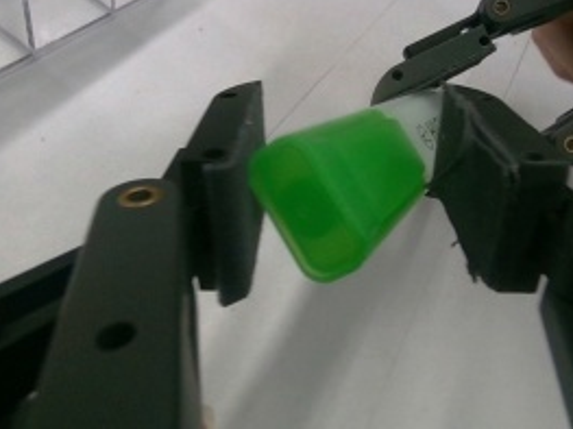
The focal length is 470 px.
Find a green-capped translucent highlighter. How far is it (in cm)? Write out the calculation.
Position in the image: (340, 175)
Edges: (340, 120), (380, 240)
Size in pixels = √((380 − 340)² + (240 − 120)²) = 126 px
Real size ≈ 2.5 cm
Distance from the camera = focal length × real size / size in pixels = 470 × 2.5 / 126 = 9.3 cm
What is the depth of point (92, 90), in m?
0.19
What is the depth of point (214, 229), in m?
0.08
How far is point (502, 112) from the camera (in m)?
0.10
